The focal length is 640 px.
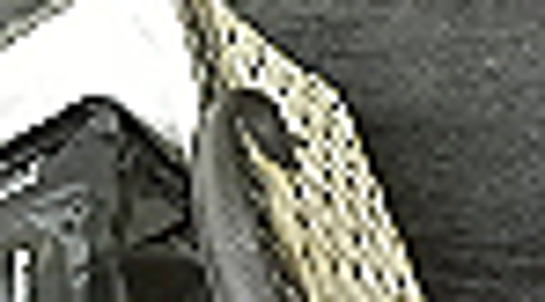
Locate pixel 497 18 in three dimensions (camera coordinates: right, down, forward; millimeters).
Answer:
(124, -73, 357)

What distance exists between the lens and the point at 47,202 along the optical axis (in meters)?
0.28

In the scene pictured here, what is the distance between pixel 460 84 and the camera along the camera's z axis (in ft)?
1.17

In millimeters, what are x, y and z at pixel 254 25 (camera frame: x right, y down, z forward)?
(-12, -84, 424)

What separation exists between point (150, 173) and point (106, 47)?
0.265 ft

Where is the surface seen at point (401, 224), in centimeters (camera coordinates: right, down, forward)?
(6.9, 3.9, 35.4)

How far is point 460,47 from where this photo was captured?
14.25 inches

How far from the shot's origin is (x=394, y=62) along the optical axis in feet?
1.24

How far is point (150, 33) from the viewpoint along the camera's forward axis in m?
0.27

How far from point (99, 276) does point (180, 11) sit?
0.360 feet

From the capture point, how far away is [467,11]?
36.5 cm

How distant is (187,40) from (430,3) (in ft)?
0.64

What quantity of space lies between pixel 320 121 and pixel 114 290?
127 millimetres

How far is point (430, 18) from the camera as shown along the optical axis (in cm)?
37.3

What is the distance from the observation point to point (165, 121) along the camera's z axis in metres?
0.33

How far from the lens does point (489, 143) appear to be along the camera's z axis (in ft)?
1.13

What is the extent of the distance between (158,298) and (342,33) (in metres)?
0.19

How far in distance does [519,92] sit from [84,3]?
0.23 meters
